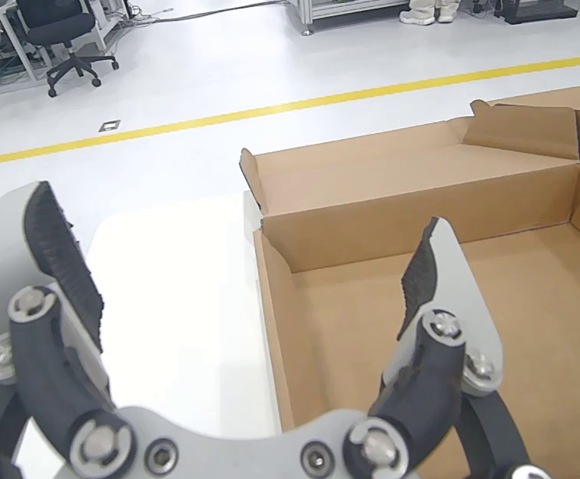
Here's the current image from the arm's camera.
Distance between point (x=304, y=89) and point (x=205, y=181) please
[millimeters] 959 mm.
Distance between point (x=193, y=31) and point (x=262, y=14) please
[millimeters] 690 mm.
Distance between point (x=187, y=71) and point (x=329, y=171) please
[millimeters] 2547 mm.
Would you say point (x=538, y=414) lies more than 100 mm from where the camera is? Yes.
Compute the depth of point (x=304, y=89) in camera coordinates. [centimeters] 218.0 cm.
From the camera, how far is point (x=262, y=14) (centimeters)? 335.6 cm.
